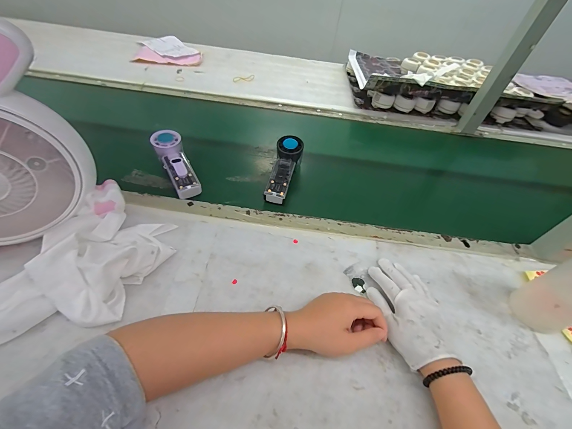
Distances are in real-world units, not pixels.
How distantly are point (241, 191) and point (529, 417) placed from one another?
2.315 ft

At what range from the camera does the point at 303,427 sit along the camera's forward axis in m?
0.282

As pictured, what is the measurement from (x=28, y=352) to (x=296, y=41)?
2.207 meters

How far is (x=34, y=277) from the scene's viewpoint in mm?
342

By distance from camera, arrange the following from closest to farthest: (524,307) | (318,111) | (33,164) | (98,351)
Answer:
(98,351) < (33,164) < (524,307) < (318,111)

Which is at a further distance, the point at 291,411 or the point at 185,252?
the point at 185,252

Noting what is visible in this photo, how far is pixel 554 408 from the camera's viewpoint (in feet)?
1.043

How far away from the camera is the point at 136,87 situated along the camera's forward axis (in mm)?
799

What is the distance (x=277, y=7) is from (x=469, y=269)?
6.787 feet

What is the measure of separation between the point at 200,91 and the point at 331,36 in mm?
1457

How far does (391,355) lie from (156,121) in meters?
0.793

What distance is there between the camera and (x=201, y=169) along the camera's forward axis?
2.277 ft

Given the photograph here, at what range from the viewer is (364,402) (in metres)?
0.300

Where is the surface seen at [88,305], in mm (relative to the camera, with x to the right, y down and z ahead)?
(-251, 116, 327)

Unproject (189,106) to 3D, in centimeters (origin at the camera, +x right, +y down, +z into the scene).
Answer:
(-29.5, -32.8, 78.8)

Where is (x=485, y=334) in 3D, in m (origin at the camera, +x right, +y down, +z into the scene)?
(0.288, 0.174, 0.373)

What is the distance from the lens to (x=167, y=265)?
397 mm

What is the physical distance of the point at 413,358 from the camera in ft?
1.023

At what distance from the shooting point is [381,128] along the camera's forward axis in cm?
77.2

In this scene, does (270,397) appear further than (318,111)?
No

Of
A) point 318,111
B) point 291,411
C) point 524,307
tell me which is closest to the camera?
point 291,411

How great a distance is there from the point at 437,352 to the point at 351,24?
6.803 feet
